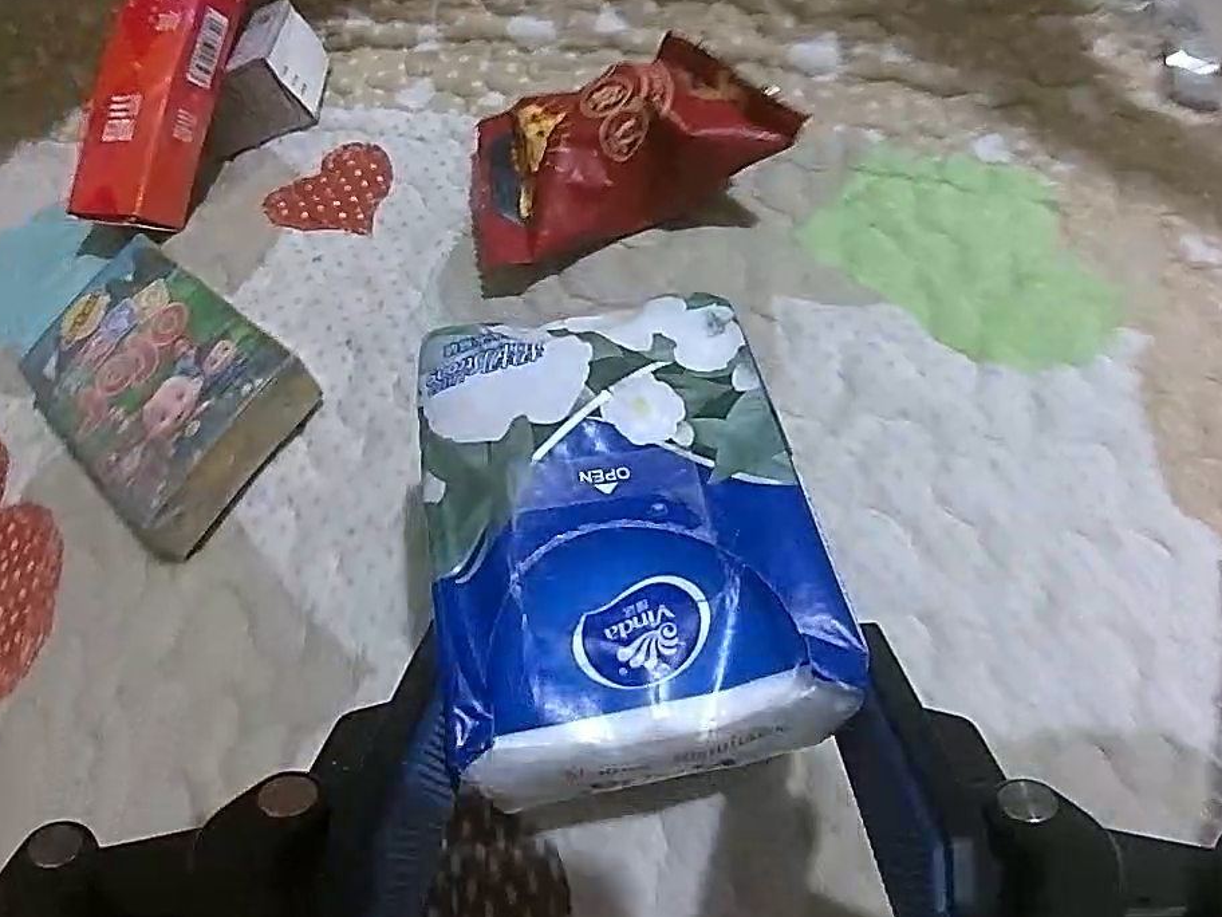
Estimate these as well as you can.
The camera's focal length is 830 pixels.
Poking the blue-and-white tissue pack so it drifts away from the flat cartoon-printed packet at x=170, y=389: right or left side, as the camera sees it? Left
In 'the flat cartoon-printed packet at x=170, y=389 is ___ the camera than the blue-and-white tissue pack', which phrase, farther from or closer to, would make the sentence wrong? Closer to
With x increasing rightward, is the step dx from the image centre to the flat cartoon-printed packet at x=170, y=389 positive? No
